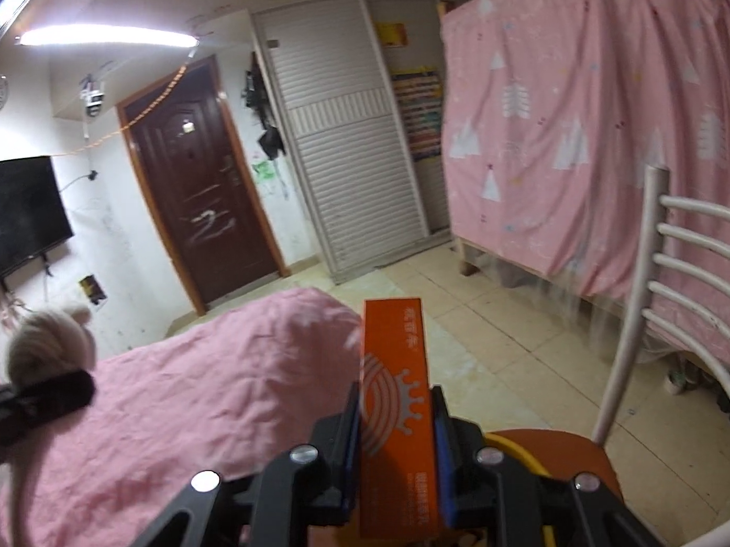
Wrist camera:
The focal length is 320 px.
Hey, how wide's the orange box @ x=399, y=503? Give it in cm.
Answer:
2.2 centimeters.
